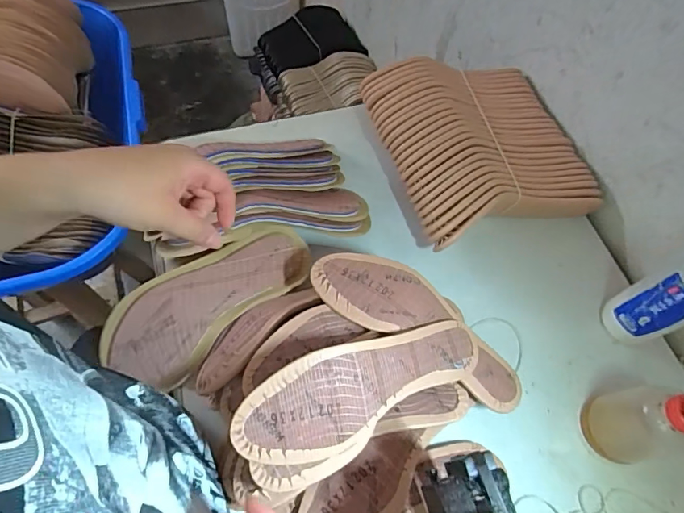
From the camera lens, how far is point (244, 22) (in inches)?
64.37

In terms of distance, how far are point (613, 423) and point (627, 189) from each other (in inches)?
9.95

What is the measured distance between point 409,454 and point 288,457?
109 millimetres

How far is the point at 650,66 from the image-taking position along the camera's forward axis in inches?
17.38

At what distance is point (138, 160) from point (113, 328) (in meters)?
0.21

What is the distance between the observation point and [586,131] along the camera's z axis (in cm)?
55.5

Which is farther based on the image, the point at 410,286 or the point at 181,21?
the point at 181,21

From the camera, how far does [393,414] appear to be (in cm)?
40.9

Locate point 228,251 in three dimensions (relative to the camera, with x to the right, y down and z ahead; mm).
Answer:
(-123, -6, 492)

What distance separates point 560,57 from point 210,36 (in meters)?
1.61

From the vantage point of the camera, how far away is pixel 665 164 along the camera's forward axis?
45.5 cm

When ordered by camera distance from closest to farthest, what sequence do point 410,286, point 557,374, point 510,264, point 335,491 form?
point 335,491 → point 410,286 → point 557,374 → point 510,264

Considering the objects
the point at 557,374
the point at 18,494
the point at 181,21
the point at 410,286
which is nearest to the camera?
the point at 18,494

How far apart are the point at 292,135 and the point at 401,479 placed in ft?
1.46

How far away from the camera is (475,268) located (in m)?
0.53

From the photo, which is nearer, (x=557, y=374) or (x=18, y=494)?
(x=18, y=494)

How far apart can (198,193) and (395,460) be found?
281mm

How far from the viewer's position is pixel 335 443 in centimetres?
34.9

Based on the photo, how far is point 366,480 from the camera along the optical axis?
37.5cm

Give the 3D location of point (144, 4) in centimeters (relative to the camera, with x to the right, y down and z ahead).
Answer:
(-73.4, -93.9, 169.3)

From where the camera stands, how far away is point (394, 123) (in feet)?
1.82

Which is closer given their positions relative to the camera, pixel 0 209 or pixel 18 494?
pixel 18 494

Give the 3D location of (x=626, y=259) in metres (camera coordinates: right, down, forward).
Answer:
(0.328, 0.003, 0.525)
